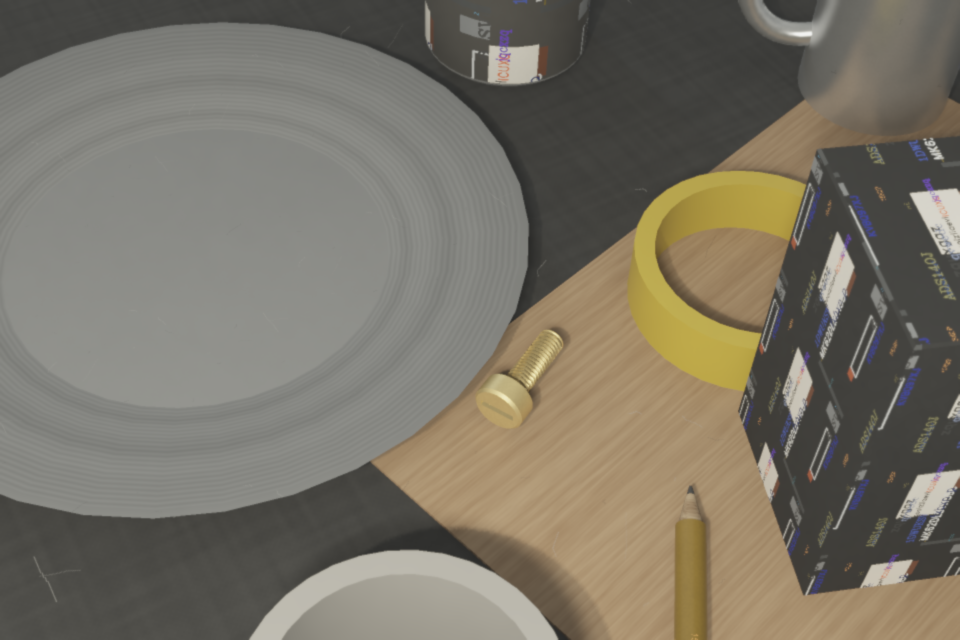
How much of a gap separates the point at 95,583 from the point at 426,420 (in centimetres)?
11.8

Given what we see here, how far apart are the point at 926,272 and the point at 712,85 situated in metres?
0.264

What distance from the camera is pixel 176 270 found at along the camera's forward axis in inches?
19.39

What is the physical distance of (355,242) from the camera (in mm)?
504

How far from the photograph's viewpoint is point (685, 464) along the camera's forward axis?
446 millimetres

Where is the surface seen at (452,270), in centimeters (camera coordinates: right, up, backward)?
(-1.0, 1.9, -48.6)

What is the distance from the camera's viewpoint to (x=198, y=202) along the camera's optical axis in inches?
20.33

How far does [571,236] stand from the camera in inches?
20.35

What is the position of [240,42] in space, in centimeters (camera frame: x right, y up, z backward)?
(-10.5, 12.1, -56.3)

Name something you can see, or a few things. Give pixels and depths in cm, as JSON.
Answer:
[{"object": "bolt", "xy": [513, 389], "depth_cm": 44.2}]

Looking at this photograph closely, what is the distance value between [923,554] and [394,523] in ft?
0.556

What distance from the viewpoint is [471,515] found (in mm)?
430

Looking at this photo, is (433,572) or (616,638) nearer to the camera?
(433,572)

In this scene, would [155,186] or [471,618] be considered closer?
[471,618]

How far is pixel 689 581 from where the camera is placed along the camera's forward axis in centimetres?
40.5

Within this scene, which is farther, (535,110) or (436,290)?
(535,110)

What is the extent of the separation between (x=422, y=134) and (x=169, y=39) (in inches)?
4.89

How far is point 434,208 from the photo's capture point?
0.509 m
